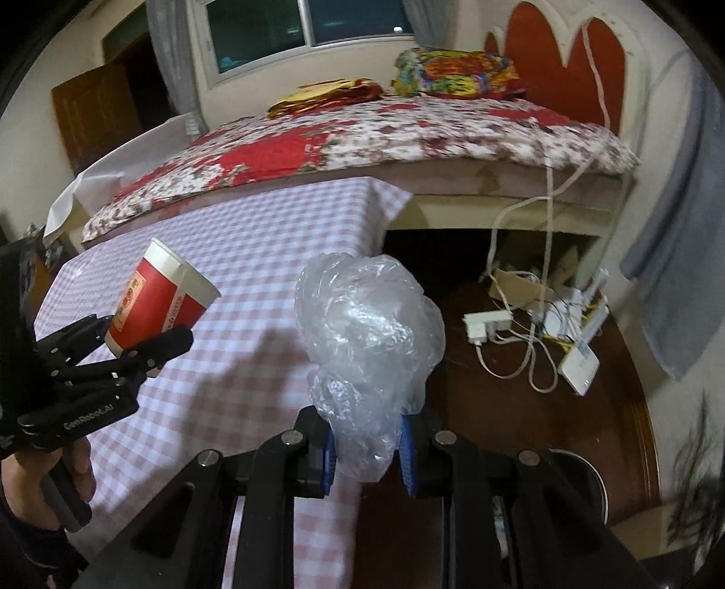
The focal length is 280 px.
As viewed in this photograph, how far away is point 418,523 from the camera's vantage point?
461 mm

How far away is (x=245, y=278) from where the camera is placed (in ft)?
1.168

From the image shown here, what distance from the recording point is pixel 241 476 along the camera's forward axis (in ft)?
0.211

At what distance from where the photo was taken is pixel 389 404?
0.272 feet

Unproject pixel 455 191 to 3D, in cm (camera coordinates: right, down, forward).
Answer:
(20.3, -27.3, 56.6)

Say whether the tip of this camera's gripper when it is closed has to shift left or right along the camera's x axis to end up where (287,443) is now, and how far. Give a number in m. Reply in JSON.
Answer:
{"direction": "left", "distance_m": 0.024}

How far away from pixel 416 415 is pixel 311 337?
0.154 feet

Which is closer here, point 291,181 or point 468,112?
point 291,181

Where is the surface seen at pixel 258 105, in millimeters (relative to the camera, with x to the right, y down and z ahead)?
(-825, -1587, 1591)

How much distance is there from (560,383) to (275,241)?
2.504 ft

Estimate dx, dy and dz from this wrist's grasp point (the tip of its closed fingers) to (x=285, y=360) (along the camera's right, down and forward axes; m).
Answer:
(-0.077, 0.010, 0.126)

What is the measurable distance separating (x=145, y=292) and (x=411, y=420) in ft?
0.548

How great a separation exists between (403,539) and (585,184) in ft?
3.019

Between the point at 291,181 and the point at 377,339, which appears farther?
the point at 291,181

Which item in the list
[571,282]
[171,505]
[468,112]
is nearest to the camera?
[171,505]

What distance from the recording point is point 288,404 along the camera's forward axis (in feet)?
0.736

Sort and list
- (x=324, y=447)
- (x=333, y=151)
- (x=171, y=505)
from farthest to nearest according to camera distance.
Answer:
(x=333, y=151)
(x=324, y=447)
(x=171, y=505)

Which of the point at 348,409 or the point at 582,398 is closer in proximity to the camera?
the point at 348,409

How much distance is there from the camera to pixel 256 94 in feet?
5.005

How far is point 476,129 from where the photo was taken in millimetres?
480

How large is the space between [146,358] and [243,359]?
142mm

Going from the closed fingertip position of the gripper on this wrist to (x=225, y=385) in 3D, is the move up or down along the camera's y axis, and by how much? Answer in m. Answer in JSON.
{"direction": "down", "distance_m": 0.036}

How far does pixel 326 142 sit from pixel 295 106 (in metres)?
0.719

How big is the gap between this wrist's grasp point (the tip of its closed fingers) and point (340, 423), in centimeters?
4.6

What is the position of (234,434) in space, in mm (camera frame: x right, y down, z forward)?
(-116, 108, 210)

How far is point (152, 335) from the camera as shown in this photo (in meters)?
0.139

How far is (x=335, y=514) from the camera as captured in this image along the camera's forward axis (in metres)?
0.180
